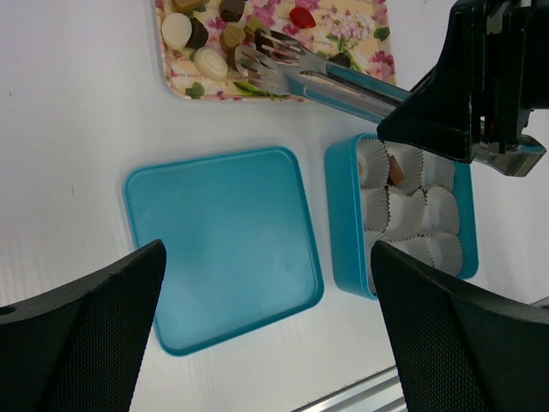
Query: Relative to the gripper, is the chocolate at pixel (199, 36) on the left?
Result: Yes
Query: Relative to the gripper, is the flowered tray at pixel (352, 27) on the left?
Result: No
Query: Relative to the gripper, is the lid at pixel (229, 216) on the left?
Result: Yes
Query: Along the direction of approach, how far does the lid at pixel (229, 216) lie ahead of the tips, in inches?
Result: ~5.5 inches
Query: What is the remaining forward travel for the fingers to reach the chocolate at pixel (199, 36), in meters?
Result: ~0.267 meters
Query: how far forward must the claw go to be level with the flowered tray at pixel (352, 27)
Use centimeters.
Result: ~37.3 centimeters
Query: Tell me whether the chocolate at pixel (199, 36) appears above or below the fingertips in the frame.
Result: Above
